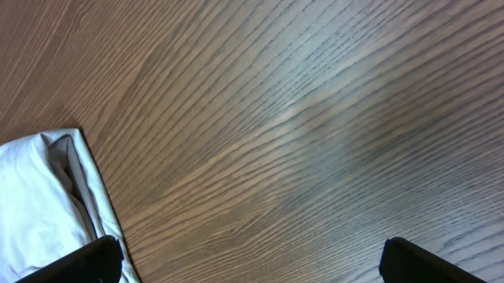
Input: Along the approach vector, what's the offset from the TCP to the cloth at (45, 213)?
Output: Roughly 210 mm ahead of the tips.
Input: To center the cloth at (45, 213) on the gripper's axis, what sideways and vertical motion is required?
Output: Move 261 mm to the left and 148 mm down.
